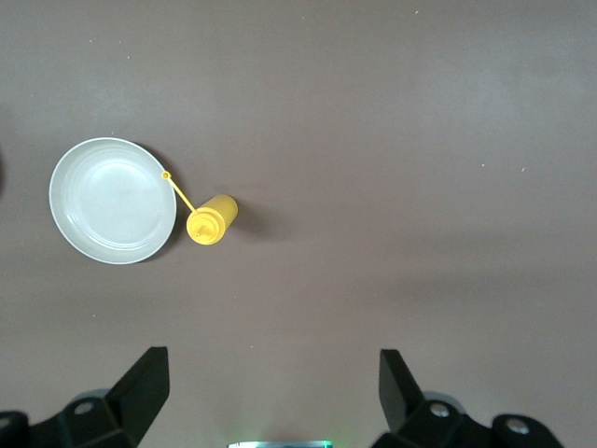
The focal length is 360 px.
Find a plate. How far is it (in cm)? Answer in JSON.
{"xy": [112, 201], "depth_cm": 57.6}
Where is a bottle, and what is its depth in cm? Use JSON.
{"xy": [213, 219], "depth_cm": 43.9}
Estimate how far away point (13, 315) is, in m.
0.624
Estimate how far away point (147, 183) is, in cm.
56.9
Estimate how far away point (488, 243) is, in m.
0.594
